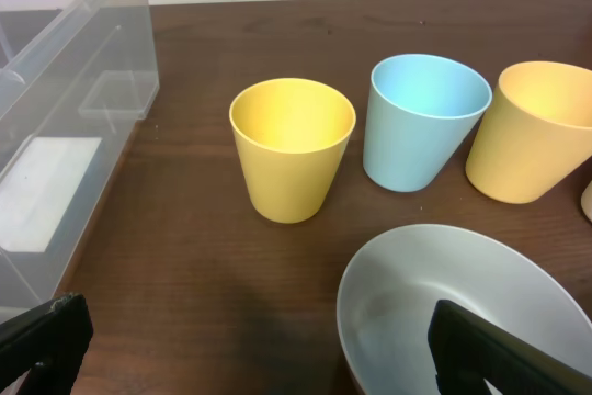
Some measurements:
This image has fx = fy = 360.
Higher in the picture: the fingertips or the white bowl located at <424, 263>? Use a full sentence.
In the picture, the white bowl located at <424, 263> appears higher than the fingertips.

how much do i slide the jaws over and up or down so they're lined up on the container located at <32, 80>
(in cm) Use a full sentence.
The lateral and vertical move bringing the gripper in line with the container located at <32, 80> is 10.7 centimeters to the left and 5.1 centimeters up.

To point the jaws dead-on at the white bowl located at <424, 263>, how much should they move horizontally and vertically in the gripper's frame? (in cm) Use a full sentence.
In the gripper's own frame, pointing the fingers straight at the white bowl located at <424, 263> calls for a shift of 10.4 centimeters to the right and 5.7 centimeters down.

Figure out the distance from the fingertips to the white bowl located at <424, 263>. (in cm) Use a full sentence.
From the end effector fingertips to the white bowl it is 16.1 centimeters.

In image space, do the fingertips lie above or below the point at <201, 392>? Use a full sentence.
In the photo, the fingertips are above the point at <201, 392>.

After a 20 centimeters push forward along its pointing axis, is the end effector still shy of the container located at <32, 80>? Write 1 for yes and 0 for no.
0

